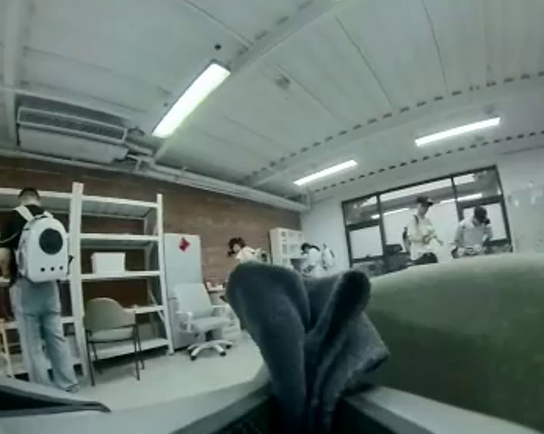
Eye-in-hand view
The distance from the camera to the spot at pixel x=170, y=187 exceeds that to the spot at pixel x=119, y=358 by 1.51 m.
Of the spot at pixel x=245, y=61 and the spot at pixel x=362, y=91, the shallower in depth is the spot at pixel x=245, y=61.
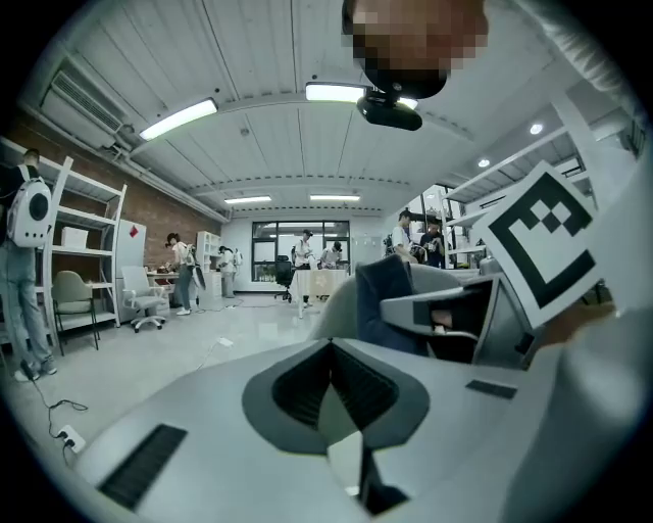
The distance from the camera to the spot at pixel x=243, y=271 exceeds that to the spot at pixel x=283, y=339 by 3.01 m.
Of the spot at pixel x=221, y=269 and the spot at pixel x=461, y=231, the shallower in depth is the spot at pixel x=221, y=269.
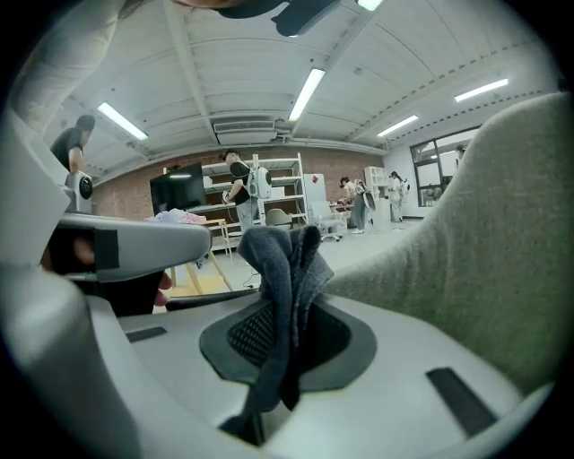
Of the spot at pixel x=382, y=158 and the spot at pixel x=247, y=160, the shallower in depth is the spot at pixel x=247, y=160.
